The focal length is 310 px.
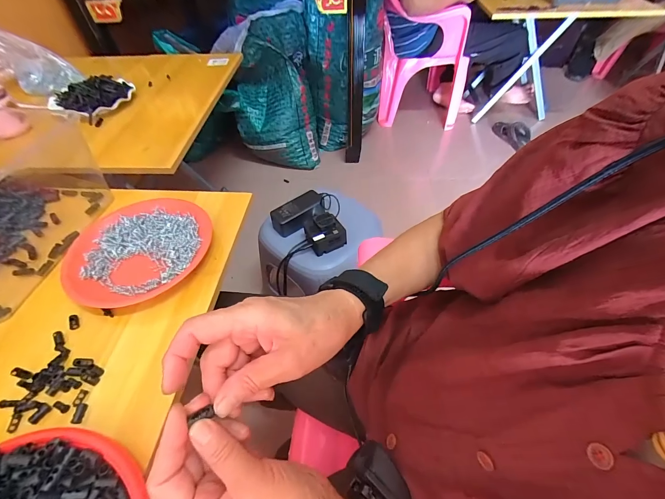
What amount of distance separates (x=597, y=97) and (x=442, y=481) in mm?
2684

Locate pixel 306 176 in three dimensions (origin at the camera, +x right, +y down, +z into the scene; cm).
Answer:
(-11.8, -33.1, 140.2)

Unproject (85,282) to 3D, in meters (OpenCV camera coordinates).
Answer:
(-0.327, 0.043, 0.411)

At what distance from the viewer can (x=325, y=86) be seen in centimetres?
132.0

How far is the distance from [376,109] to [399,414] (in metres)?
1.404

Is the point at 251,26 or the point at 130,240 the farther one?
the point at 251,26

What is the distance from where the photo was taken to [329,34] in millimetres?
1217

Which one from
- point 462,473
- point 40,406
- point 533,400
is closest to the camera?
point 533,400

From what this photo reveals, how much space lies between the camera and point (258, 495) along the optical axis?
0.184m

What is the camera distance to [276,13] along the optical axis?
1.119 metres

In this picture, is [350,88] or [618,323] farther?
[350,88]

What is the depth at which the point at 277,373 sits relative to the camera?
217mm

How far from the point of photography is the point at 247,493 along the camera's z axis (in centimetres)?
18.5

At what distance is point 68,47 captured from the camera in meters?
1.064

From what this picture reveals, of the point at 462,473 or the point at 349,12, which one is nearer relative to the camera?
the point at 462,473

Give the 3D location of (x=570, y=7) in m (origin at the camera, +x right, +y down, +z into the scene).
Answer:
(0.881, -0.897, 1.152)

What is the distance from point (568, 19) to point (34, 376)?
1.867 m

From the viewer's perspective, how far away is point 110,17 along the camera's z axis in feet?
3.268

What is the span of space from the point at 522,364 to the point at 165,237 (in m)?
0.466

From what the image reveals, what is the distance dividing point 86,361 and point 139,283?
0.109 meters

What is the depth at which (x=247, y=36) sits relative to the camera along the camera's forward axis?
3.687 feet

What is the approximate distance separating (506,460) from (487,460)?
0.53 inches

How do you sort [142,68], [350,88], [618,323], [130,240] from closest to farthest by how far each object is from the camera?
[618,323] < [130,240] < [142,68] < [350,88]
